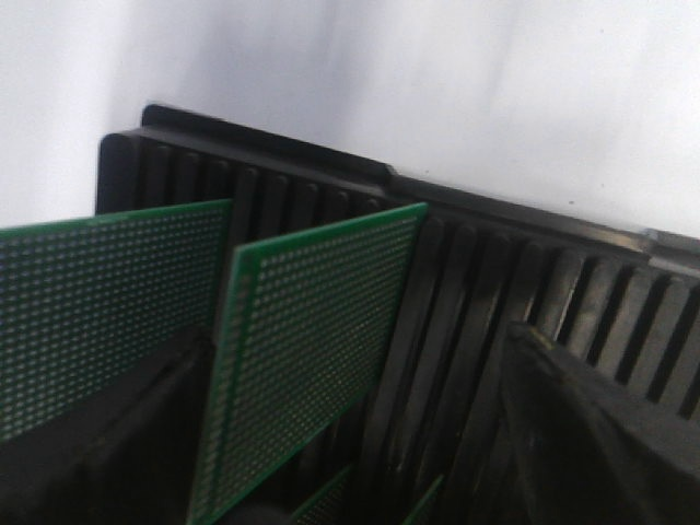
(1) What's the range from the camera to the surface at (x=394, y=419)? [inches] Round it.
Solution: 7 inches
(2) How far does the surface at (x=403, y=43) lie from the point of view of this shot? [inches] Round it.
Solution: 7 inches
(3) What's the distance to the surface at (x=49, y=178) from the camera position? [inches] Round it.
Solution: 8 inches
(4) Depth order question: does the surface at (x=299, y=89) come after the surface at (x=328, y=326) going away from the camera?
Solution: Yes
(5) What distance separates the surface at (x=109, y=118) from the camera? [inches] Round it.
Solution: 8 inches
